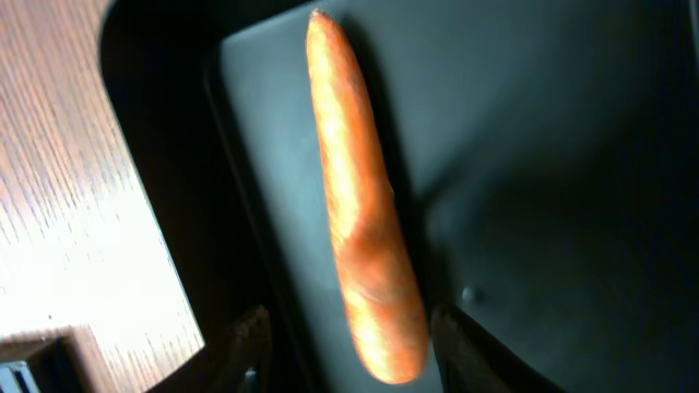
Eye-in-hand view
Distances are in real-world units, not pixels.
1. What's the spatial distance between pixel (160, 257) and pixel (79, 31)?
Approximately 10.9 centimetres.
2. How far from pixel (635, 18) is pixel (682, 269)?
Looks like 8.7 centimetres.
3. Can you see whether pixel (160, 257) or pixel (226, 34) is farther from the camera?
I'd go with pixel (160, 257).
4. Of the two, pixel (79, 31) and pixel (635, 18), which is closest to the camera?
Pixel (635, 18), I think.
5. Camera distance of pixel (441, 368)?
That's 9.0 centimetres.
